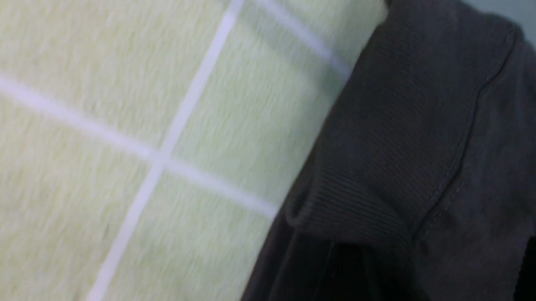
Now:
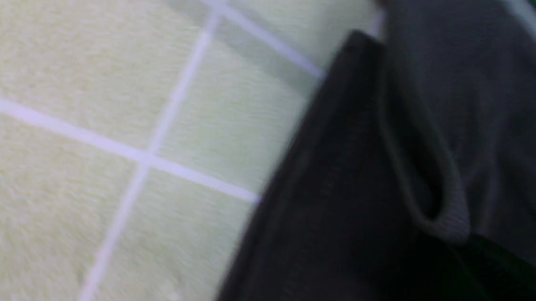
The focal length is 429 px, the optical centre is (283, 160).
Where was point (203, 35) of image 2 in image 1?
[227, 16]
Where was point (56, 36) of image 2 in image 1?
[64, 4]
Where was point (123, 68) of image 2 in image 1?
[139, 49]
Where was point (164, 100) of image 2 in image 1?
[184, 89]
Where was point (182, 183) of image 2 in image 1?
[199, 188]
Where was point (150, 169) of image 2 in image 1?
[164, 170]
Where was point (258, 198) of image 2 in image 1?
[276, 209]
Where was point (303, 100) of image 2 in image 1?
[328, 99]
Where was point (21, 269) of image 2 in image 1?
[6, 291]
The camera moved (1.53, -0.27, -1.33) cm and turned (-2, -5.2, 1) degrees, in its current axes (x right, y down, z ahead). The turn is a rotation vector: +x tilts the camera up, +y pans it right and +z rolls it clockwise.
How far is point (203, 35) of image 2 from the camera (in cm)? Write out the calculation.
In image 1: (227, 16)
Lens distortion: small
With the camera's turn undone = (227, 16) rotated by (2, 5.2, -1) degrees = (263, 1)
Shift in x = 263 - 203 = 60 px
Pixels from centre = 263 - 283 = -20 px
Depth = (focal length · move right - pixels from centre · move ahead) / shift = (429 · 1.53 - (-20) · (-1.33)) / 60 = (656.37 - 26.6) / 60 = 629.77 / 60 = 10.5 cm
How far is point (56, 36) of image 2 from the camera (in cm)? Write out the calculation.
In image 1: (64, 4)
Lens distortion: small
With the camera's turn undone = (64, 4) rotated by (2, 5.2, -1) degrees = (106, -3)
Shift in x = 106 - 56 = 50 px
Pixels from centre = 106 - 283 = -177 px
Depth = (focal length · move right - pixels from centre · move ahead) / shift = (429 · 1.53 - (-177) · (-1.33)) / 50 = (656.37 - 235.41) / 50 = 420.96 / 50 = 8.4 cm
